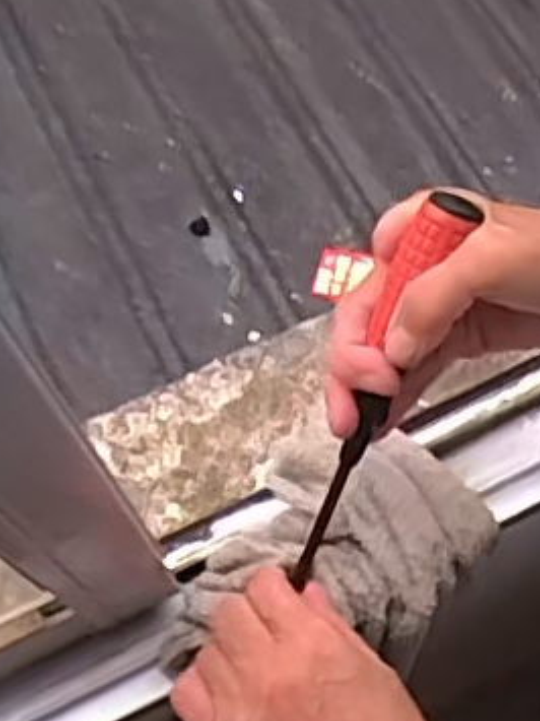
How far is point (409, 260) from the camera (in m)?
0.458
